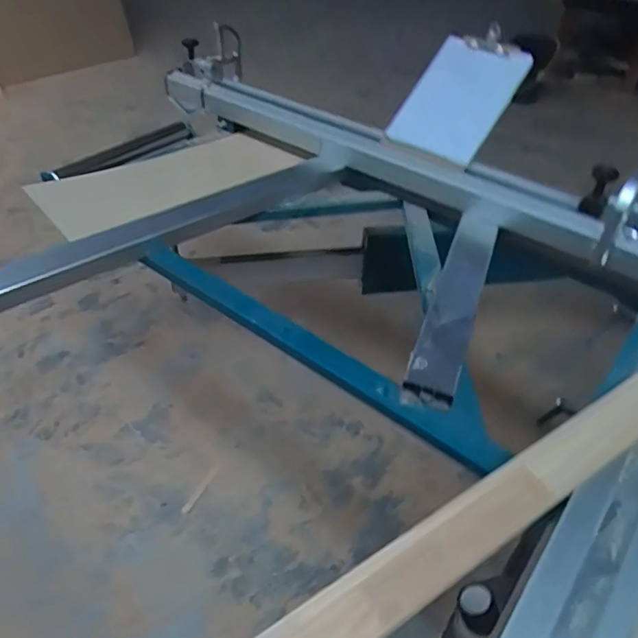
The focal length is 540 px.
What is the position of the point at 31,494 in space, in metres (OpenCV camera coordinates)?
(-0.849, 0.519, 1.585)

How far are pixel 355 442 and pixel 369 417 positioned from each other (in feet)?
0.296

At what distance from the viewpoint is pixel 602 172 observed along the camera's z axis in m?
1.027

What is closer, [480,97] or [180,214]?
[180,214]

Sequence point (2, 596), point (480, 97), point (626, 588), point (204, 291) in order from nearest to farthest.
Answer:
point (626, 588), point (204, 291), point (480, 97), point (2, 596)

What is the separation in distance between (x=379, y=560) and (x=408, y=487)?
3.477ft

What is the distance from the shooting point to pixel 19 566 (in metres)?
1.500

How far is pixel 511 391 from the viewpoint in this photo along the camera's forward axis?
79.16 inches

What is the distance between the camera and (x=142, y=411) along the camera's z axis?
5.918 feet

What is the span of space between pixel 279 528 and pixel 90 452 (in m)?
0.606

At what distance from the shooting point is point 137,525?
1505mm

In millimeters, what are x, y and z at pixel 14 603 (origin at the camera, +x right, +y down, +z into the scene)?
(-825, 770, 1454)

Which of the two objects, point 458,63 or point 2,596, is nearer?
point 458,63

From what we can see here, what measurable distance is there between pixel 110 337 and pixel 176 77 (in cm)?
92.3

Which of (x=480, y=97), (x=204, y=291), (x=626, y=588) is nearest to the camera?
(x=626, y=588)

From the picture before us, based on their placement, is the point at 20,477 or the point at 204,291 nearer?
the point at 204,291

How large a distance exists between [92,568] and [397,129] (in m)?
1.389

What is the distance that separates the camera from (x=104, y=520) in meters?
1.515

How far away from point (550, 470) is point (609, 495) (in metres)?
0.088

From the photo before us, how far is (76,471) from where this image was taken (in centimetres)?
157.9

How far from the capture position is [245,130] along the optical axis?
58.77 inches

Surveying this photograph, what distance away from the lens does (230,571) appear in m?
1.409

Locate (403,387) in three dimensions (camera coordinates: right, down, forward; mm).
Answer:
(131, 105, 830)
